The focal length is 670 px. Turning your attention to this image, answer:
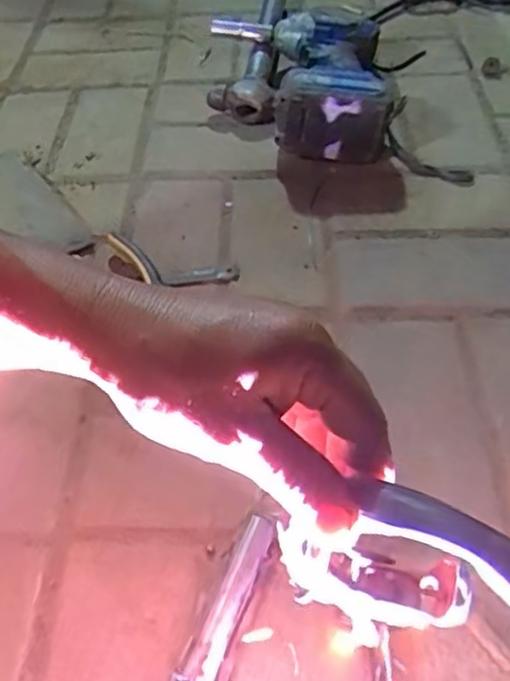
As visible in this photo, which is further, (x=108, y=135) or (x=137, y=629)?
(x=108, y=135)

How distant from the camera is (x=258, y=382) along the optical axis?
0.779 feet

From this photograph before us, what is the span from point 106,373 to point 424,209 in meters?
0.499

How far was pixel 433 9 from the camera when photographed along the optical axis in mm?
924

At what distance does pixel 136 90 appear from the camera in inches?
31.79

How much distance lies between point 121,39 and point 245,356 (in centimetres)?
80.6

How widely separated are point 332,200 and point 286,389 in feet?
1.523

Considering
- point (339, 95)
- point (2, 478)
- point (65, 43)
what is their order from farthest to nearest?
point (65, 43) > point (339, 95) > point (2, 478)

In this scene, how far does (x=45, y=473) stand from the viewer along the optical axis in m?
0.486

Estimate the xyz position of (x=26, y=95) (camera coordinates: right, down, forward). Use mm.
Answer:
(-295, -315, 815)

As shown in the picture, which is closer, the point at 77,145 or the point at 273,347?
the point at 273,347

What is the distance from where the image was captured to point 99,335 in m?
0.239

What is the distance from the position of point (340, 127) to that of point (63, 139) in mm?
321

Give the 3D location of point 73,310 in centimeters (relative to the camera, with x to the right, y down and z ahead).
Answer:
(-6.7, -1.1, 24.0)

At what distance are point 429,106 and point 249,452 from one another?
65.1cm

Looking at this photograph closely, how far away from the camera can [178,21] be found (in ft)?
2.950

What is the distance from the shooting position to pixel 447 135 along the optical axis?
718mm

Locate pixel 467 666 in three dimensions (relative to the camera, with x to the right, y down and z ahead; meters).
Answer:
(0.120, 0.184, 0.411)

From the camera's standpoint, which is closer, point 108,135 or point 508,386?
point 508,386

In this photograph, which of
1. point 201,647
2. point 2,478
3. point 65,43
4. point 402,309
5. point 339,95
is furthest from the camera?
point 65,43

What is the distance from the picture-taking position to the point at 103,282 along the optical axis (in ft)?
0.825

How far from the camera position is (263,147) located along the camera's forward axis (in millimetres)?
712

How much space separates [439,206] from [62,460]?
43.0 cm
